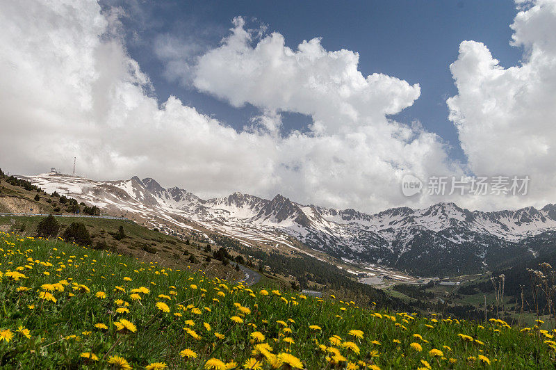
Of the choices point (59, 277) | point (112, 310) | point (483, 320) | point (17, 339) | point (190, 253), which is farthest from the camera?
point (190, 253)

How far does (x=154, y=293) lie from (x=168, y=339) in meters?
2.52

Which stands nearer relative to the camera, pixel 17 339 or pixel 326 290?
pixel 17 339

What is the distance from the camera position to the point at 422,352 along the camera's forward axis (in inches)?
201

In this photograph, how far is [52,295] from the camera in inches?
173

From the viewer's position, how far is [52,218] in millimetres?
41094

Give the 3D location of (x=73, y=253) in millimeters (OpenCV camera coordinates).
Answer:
(-8679, 2903, 11492)

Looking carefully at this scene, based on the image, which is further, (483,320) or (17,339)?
(483,320)

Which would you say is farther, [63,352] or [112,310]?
[112,310]

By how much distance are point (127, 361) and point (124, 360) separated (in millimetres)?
979

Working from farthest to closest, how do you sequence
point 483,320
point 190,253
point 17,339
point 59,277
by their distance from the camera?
point 190,253, point 483,320, point 59,277, point 17,339

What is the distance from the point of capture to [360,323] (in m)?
6.57

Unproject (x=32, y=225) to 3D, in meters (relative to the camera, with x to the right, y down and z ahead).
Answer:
(-41.33, 6.84, 45.59)

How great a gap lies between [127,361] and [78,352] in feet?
2.01

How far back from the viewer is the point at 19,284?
4.97 m

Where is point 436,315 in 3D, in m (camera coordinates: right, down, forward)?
(5.33, 4.37, 9.09)

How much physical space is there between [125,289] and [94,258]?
6.28 meters

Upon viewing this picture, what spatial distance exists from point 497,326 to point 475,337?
7.40 ft

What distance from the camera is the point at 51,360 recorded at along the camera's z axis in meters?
2.84

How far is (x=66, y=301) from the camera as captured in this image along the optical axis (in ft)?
15.4

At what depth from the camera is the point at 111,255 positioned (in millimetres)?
12484

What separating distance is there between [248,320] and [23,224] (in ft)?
186

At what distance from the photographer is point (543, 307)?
8.36 m
